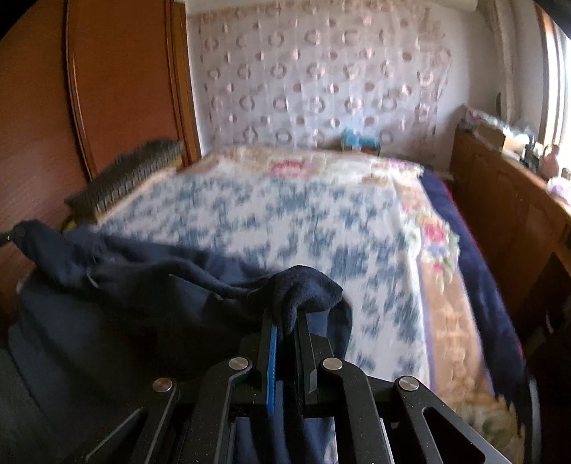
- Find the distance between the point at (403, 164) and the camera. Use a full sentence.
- In camera coordinates, the point at (403, 164) has a depth of 1.46 metres.
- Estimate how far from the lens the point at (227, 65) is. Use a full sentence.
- The point at (227, 65) has a depth from the camera of 1.91 metres.
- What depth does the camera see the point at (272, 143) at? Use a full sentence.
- The point at (272, 143) has a depth from the camera of 2.26 metres.
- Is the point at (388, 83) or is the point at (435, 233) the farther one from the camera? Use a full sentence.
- Of the point at (388, 83) and the point at (435, 233), the camera is farther from the point at (388, 83).
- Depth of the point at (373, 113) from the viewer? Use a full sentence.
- From the look of it, the point at (373, 113) is 1.88 metres from the camera.
